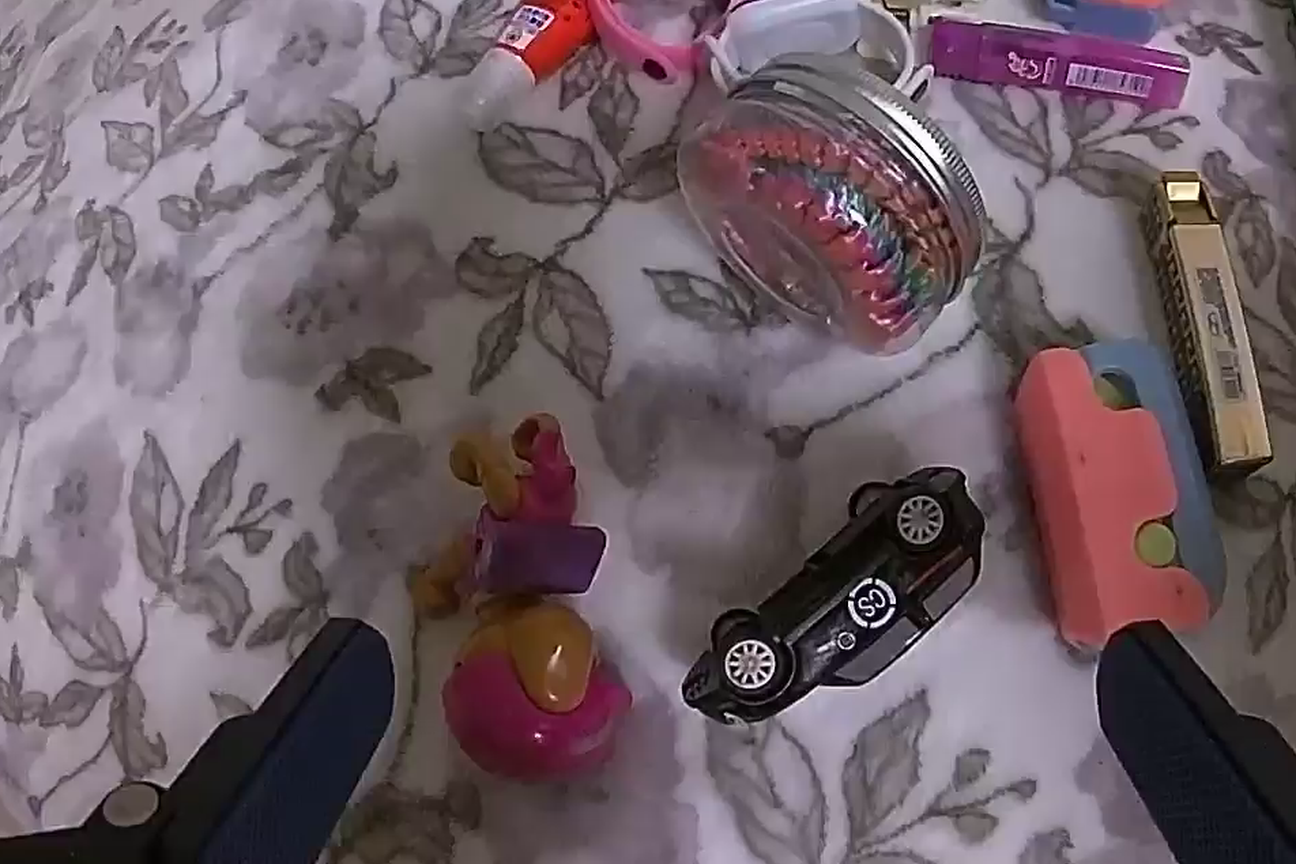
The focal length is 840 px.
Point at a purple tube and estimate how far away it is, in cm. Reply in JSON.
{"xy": [1058, 60], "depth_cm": 22.3}
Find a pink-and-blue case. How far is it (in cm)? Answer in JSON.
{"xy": [1119, 495], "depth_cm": 17.2}
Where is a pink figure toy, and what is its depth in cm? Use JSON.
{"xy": [534, 638], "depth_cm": 16.2}
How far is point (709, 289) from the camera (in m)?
0.224
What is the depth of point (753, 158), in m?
0.173
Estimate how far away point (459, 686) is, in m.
0.162
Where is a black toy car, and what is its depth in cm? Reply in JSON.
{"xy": [840, 604], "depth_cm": 16.1}
